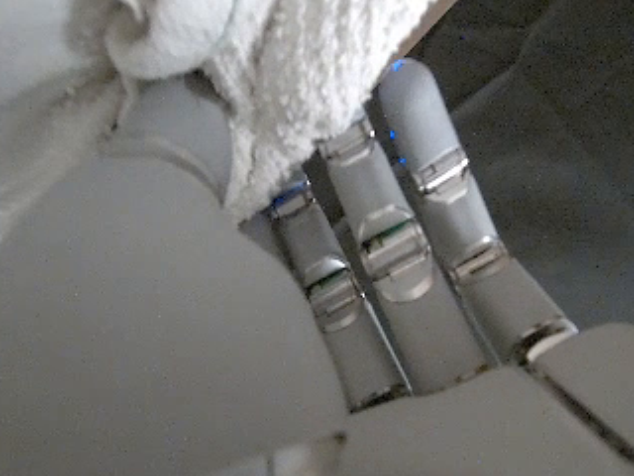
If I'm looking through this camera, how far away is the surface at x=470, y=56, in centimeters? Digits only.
54.8
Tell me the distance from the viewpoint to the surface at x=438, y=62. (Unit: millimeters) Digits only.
561
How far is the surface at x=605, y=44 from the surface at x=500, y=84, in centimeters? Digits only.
10.8
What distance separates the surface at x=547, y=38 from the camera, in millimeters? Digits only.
515
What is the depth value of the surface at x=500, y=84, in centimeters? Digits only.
53.0
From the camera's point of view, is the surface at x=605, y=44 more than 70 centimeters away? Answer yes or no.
No.
